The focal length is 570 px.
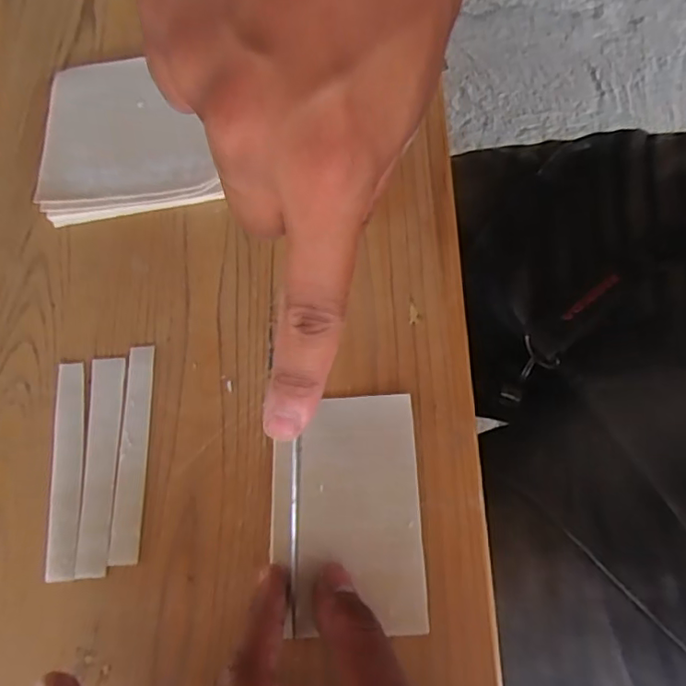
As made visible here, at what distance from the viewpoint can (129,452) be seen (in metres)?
0.260

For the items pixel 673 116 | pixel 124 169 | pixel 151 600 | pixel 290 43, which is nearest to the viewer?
pixel 290 43

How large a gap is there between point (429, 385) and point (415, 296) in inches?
1.80

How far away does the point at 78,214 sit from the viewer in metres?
0.307

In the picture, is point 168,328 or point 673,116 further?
point 673,116

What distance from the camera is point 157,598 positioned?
238 mm

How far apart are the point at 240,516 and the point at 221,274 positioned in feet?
0.387

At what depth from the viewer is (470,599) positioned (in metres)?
0.233

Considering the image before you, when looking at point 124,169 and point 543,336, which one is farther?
point 543,336

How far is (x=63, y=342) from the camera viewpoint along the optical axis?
0.928ft

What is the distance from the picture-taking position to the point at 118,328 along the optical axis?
284 millimetres

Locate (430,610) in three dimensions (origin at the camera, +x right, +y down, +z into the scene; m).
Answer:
(0.036, 0.109, 0.232)

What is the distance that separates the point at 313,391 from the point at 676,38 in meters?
1.532

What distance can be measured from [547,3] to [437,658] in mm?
1555

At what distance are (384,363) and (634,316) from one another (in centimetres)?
17.1

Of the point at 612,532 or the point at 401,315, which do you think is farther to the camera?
the point at 612,532

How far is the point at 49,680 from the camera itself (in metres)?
0.207

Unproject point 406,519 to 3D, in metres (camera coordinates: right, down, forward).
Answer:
(0.027, 0.076, 0.246)

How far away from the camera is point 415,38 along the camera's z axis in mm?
151

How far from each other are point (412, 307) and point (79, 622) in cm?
20.2

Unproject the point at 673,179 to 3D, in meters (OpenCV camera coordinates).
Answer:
(0.216, -0.107, 0.374)

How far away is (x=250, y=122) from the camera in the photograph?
152 millimetres

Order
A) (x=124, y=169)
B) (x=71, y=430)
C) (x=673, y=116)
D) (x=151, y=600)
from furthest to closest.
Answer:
(x=673, y=116) → (x=124, y=169) → (x=71, y=430) → (x=151, y=600)
